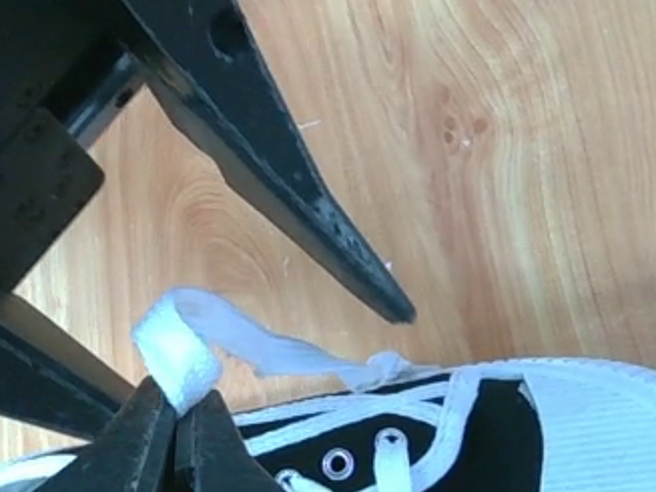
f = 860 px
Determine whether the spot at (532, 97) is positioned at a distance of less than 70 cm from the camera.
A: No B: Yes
B

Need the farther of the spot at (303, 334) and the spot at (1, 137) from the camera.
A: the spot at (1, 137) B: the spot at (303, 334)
B

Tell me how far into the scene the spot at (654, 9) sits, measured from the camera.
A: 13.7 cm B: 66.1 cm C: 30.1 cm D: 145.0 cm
C

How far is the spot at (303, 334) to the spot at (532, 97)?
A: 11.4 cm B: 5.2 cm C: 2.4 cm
A

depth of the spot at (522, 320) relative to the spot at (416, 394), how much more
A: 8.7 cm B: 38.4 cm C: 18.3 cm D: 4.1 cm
D

